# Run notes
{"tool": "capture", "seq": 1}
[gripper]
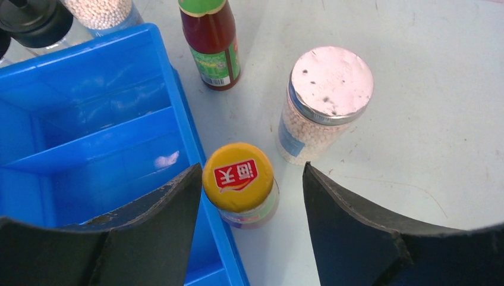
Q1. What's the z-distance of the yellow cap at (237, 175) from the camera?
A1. 11.7 cm

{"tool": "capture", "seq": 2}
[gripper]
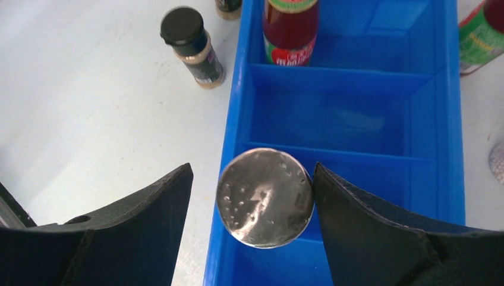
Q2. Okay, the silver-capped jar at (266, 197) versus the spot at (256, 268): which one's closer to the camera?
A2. the silver-capped jar at (266, 197)

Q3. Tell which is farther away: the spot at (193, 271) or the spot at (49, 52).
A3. the spot at (49, 52)

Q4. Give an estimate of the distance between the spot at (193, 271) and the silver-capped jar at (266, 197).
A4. 21.1 cm

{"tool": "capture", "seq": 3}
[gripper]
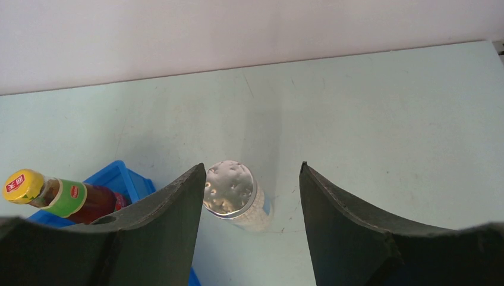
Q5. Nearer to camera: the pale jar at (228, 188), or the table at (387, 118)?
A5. the pale jar

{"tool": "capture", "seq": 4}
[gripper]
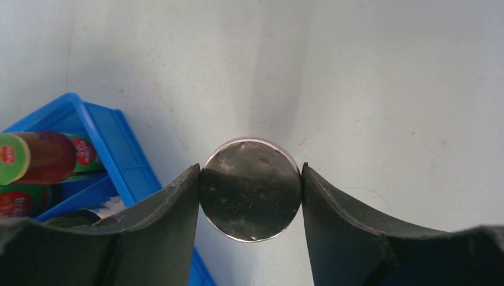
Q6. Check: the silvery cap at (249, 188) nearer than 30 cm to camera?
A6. yep

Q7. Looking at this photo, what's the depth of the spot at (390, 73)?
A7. 32.5 cm

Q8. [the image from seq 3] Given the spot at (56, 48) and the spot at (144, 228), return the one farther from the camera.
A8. the spot at (56, 48)

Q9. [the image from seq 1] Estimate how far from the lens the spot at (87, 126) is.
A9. 32.2 cm

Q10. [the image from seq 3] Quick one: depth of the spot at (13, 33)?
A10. 45.1 cm

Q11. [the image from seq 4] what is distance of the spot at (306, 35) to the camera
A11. 33.2 cm

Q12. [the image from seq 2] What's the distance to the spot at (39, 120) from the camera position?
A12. 34.6 cm

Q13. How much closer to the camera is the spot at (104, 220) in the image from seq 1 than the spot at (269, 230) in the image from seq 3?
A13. 30.0 cm

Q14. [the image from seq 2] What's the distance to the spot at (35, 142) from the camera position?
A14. 34.0 cm

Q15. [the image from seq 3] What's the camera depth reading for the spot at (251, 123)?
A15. 45.3 cm

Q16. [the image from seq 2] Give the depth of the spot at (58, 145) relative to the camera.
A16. 33.6 cm

